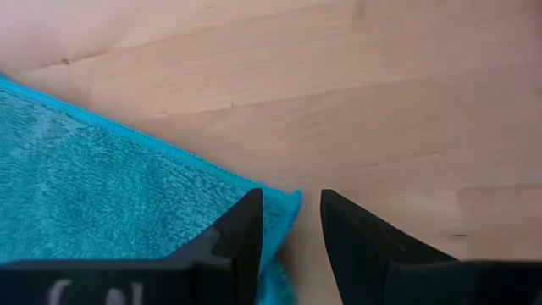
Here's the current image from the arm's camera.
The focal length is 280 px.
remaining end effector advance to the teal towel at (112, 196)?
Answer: About 1.2 inches along the axis.
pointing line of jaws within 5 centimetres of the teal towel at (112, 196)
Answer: No
